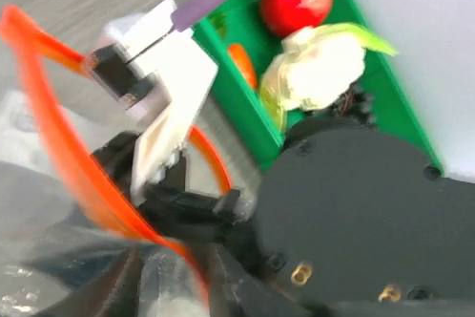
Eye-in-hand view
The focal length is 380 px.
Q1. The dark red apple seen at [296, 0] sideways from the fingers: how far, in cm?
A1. From here, 13.3 centimeters right.

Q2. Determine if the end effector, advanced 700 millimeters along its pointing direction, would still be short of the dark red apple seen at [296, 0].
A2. No

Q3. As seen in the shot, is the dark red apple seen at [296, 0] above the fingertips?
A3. Yes.

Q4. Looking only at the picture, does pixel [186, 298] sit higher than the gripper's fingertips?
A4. No.

